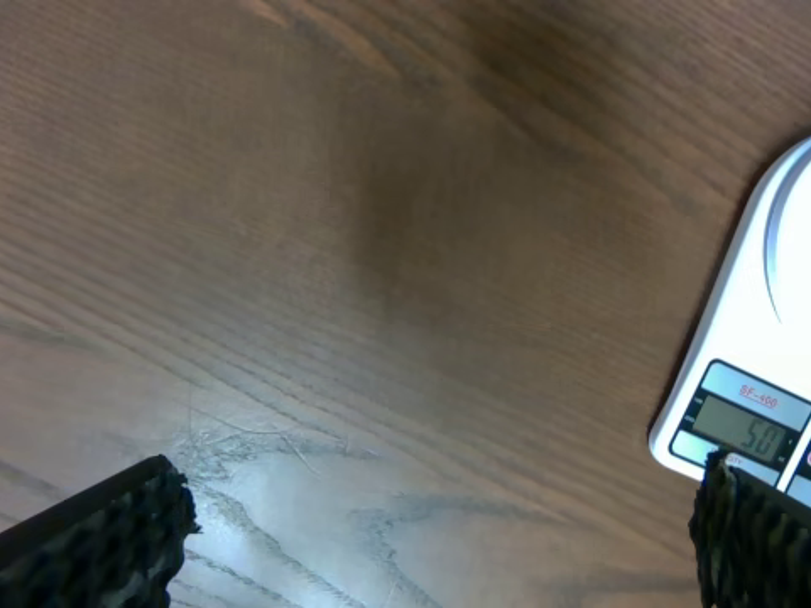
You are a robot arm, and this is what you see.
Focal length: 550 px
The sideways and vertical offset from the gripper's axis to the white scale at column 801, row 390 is 18.7 centimeters to the right and 9.4 centimeters down.
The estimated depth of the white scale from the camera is 28.5 centimeters.
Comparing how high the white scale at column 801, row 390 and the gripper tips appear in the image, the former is higher.
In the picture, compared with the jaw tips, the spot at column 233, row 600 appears lower.
